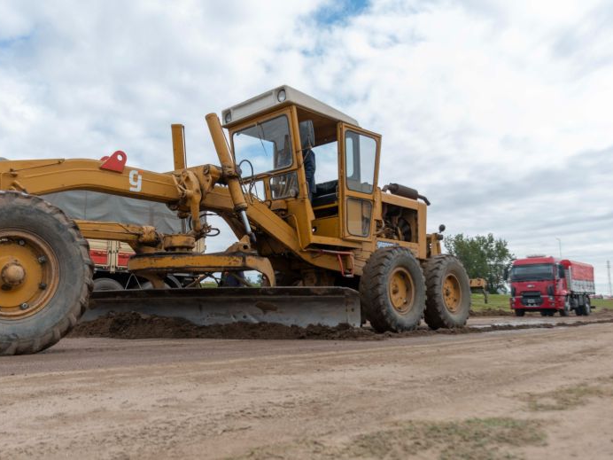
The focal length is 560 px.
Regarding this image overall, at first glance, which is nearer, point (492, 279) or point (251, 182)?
point (251, 182)

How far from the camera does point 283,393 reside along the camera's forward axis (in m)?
2.87

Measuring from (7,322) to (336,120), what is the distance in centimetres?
519

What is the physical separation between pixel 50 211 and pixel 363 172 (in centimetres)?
479

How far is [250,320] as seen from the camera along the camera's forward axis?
6740 mm

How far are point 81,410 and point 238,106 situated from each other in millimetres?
6148

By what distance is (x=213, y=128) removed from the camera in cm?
732

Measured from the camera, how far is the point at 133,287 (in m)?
12.6

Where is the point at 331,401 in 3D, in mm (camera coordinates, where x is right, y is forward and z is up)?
(121, 2674, -824)

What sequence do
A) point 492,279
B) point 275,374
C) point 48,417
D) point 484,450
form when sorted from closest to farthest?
point 484,450 → point 48,417 → point 275,374 → point 492,279

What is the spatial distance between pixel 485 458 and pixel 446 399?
96 cm

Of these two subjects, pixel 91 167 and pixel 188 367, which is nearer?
pixel 188 367

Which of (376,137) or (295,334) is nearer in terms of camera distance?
(295,334)

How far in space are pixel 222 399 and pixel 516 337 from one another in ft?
17.3

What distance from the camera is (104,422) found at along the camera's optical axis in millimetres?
2236

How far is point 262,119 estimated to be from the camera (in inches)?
309

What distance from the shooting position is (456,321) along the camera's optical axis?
922 centimetres

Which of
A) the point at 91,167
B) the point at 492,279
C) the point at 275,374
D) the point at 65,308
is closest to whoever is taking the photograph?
the point at 275,374

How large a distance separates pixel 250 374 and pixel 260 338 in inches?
119

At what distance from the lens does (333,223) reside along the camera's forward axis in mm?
7978

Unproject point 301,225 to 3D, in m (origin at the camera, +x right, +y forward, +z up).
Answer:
(-0.07, 7.65, 0.06)

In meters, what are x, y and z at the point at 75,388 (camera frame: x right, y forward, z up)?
(-1.22, 2.94, -0.84)

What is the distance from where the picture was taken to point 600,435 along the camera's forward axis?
2158 millimetres
